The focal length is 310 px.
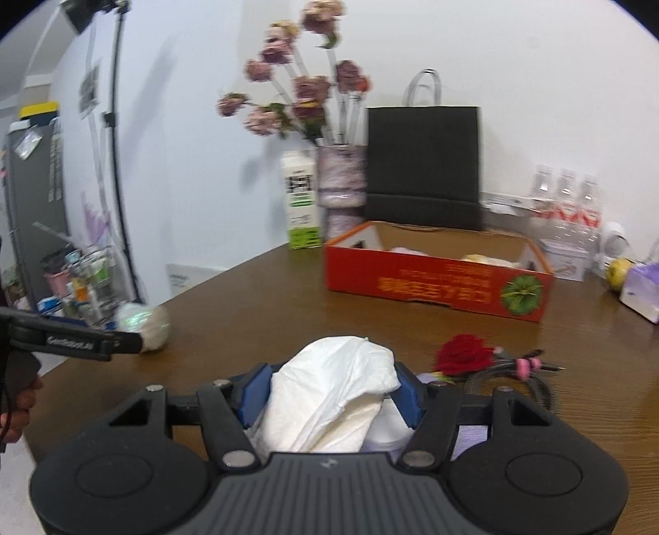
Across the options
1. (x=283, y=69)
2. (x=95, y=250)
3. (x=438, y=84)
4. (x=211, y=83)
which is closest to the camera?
(x=438, y=84)

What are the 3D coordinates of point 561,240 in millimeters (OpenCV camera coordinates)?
(511, -124, 529)

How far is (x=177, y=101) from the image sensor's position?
902mm

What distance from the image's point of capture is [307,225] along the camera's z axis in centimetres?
70.1

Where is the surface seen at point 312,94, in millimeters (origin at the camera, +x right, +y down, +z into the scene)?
(-35, -401, 512)

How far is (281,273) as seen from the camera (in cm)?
56.6

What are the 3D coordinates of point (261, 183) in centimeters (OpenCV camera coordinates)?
(-21.4, -34.9, 88.8)

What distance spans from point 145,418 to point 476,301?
1.276ft

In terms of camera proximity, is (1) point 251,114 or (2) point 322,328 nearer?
(2) point 322,328

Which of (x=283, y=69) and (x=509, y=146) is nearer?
(x=509, y=146)

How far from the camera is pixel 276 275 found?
548 mm

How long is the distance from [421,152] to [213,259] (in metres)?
0.849

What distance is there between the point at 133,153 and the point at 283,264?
3.837ft

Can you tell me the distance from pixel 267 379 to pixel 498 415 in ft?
0.273

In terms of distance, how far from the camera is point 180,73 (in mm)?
846

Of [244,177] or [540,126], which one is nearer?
[540,126]

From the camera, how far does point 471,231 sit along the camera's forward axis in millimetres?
543

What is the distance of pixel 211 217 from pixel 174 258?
339mm

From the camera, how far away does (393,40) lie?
0.553 meters

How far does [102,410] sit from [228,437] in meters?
0.269

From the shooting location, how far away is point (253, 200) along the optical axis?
925mm

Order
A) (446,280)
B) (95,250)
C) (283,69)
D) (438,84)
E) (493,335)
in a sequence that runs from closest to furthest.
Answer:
1. (493,335)
2. (446,280)
3. (438,84)
4. (283,69)
5. (95,250)

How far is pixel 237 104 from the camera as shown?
620 millimetres
